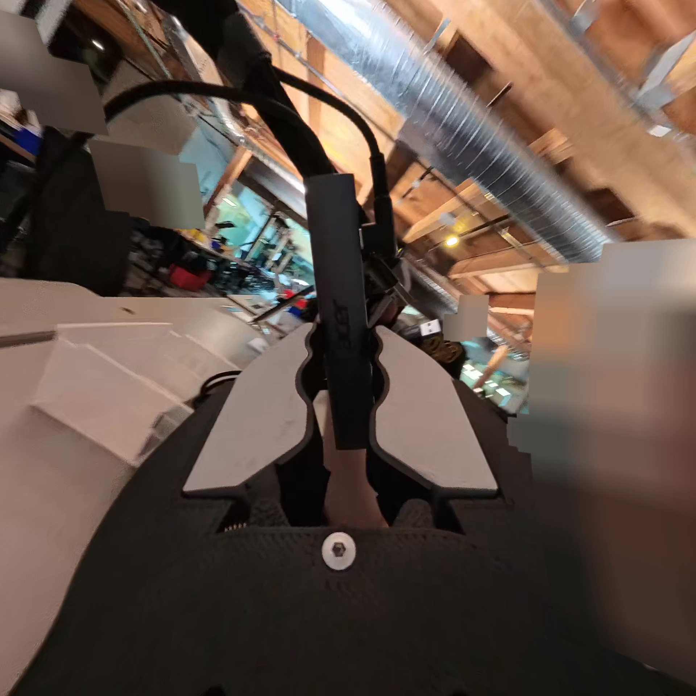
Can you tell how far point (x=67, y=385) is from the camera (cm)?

33 cm

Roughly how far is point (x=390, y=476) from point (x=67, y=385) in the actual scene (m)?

0.42 m

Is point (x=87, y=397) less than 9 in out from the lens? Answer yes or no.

no

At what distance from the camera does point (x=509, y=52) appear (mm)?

1772 mm

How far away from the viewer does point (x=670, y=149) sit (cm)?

190 cm

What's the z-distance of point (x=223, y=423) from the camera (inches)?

3 in

